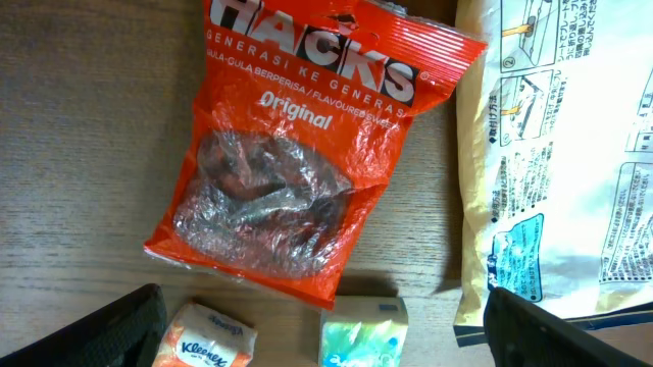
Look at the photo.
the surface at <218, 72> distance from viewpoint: 13.7 centimetres.
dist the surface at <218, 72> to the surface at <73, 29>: 7.6 centimetres.
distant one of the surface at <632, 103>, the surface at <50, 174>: The surface at <50, 174>.
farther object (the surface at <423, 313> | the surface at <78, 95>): The surface at <423, 313>.
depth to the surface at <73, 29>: 15.0 centimetres.
